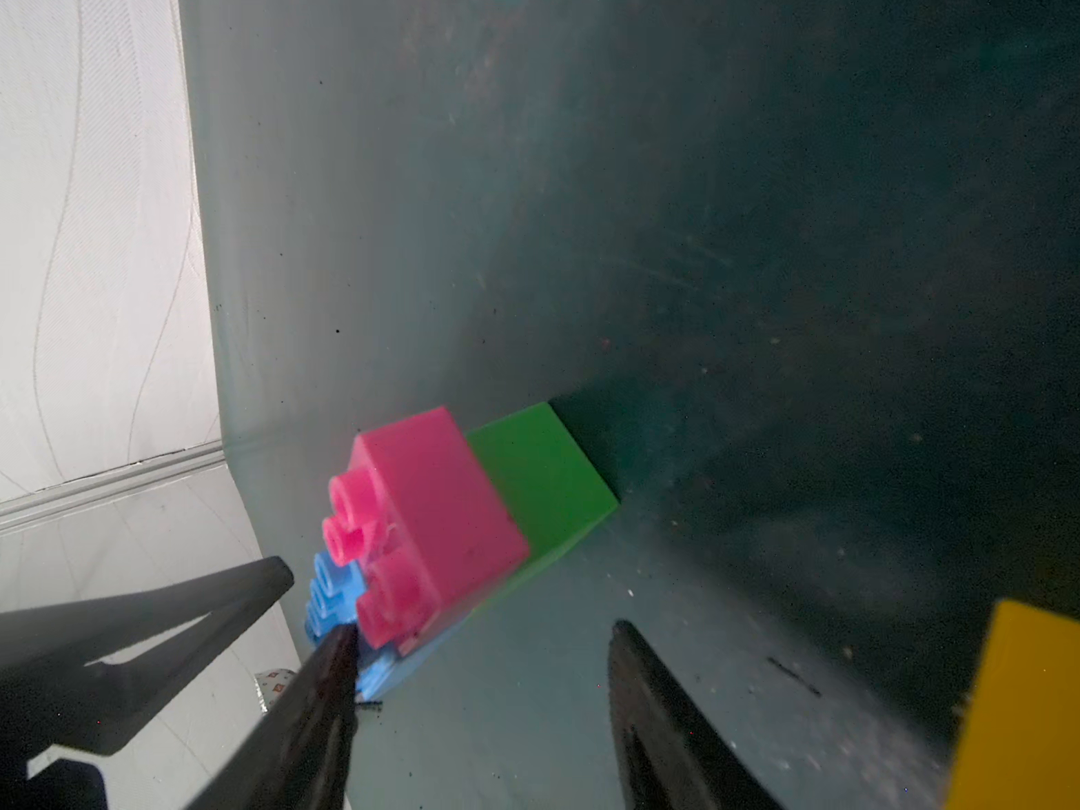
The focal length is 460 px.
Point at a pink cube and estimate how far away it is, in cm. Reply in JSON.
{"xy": [431, 535], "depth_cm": 8.8}
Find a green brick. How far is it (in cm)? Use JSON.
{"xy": [546, 480], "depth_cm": 11.4}
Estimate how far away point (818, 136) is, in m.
0.069
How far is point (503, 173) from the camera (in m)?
0.124
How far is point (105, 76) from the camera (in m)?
0.416
